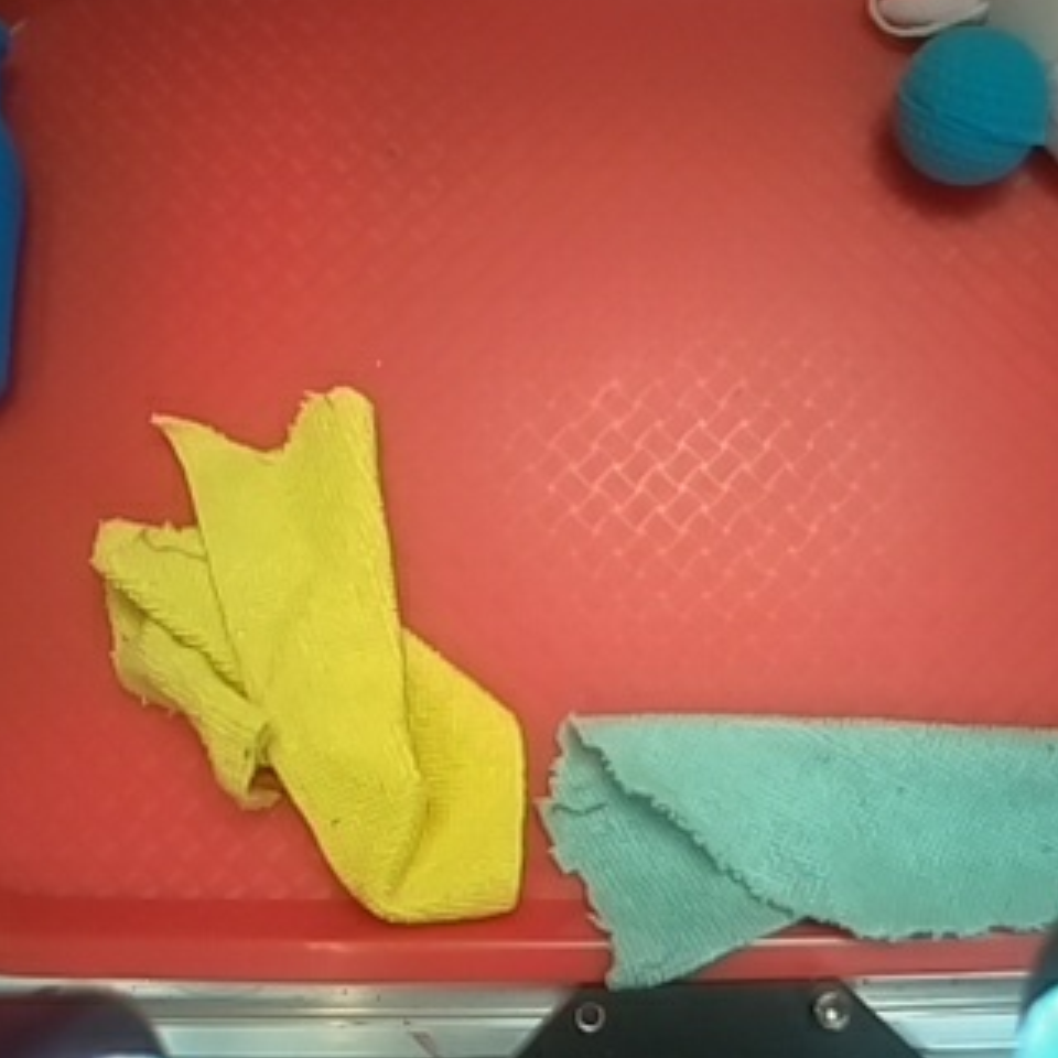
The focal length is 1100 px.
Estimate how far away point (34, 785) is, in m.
0.292
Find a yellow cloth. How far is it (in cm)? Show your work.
Pixel: (312, 662)
Opposite edges: (189, 421), (423, 925)
Apparent size = √((423 − 189)² + (925 − 421)²) = 556 px
True size ≈ 15.1 cm
Depth = focal length × true size / apparent size = 1100 × 15.1 / 556 = 29.9 cm
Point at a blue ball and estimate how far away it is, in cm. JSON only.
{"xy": [967, 107], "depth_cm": 27.8}
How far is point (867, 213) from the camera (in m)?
0.311
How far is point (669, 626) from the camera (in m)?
0.299
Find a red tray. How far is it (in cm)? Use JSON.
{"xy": [709, 246], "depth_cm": 31.0}
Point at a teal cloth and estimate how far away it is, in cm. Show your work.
Pixel: (861, 824)
Opposite edges: (876, 722), (876, 940)
Apparent size = 940 − 722 = 218 px
True size ≈ 5.8 cm
Depth = focal length × true size / apparent size = 1100 × 5.8 / 218 = 29.3 cm
